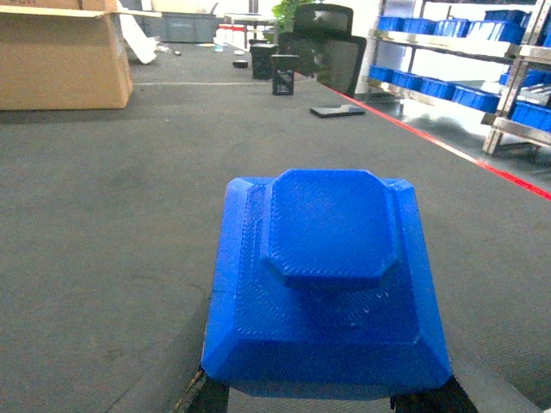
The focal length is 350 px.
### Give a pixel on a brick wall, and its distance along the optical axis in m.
Brick wall not visible

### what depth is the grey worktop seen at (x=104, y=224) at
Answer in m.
0.505 m

